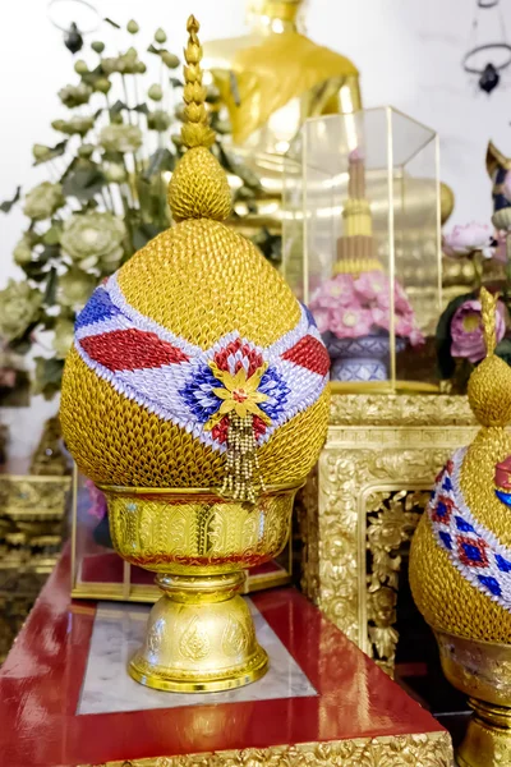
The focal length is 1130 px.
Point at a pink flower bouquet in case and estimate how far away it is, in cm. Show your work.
Location: (363, 324)
Edge pixels: (351, 275), (373, 380)
Apparent size = sqrt((373 - 351)^2 + (380 - 275)^2) = 107 px
True size: about 15.0 cm
Distance = focal length * true size / apparent size = 1130 * 15.0 / 107 = 158.4 cm
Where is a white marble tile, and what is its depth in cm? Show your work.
Location: (138, 697)
Edge pixels: (87, 664), (309, 681)
Apparent size = sqrt((309 - 87)^2 + (681 - 664)^2) = 223 px
True size: about 25.1 cm
Distance = focal length * true size / apparent size = 1130 * 25.1 / 223 = 127.2 cm
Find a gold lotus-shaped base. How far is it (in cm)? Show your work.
Location: (198, 579)
Edge pixels: (196, 490), (201, 689)
Apparent size = sqrt((201 - 196)^2 + (689 - 490)^2) = 199 px
True size: about 21.8 cm
Distance = focal length * true size / apparent size = 1130 * 21.8 / 199 = 123.8 cm
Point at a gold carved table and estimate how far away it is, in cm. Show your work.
Location: (372, 506)
Edge pixels: (341, 629), (403, 394)
Apparent size = sqrt((403 - 341)^2 + (629 - 394)^2) = 243 px
True size: about 32.5 cm
Distance = focal length * true size / apparent size = 1130 * 32.5 / 243 = 151.1 cm
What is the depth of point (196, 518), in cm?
120.3
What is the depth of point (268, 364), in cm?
117.3
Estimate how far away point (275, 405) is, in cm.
117.7
